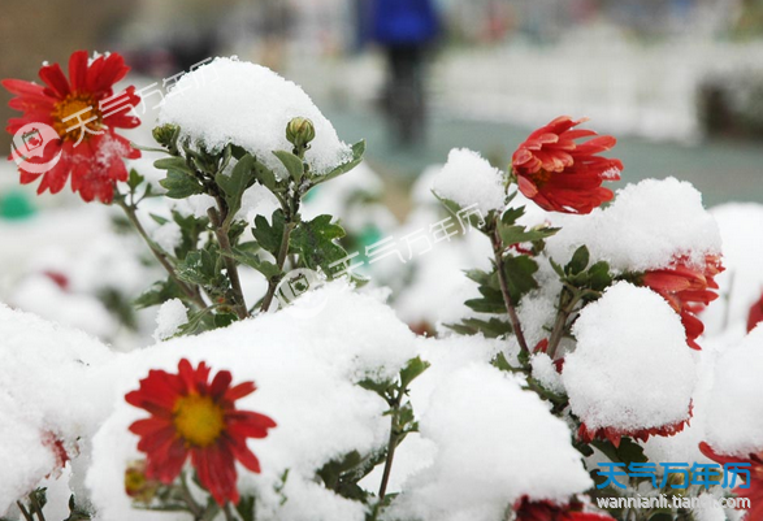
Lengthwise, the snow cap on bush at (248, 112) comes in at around 7.0 cm.
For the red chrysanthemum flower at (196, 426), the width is 4.4 cm.
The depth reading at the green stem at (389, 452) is 41.7 cm.
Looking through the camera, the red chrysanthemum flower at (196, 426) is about 36.8 cm away.
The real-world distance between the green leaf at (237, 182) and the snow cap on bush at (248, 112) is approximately 3.0 cm.
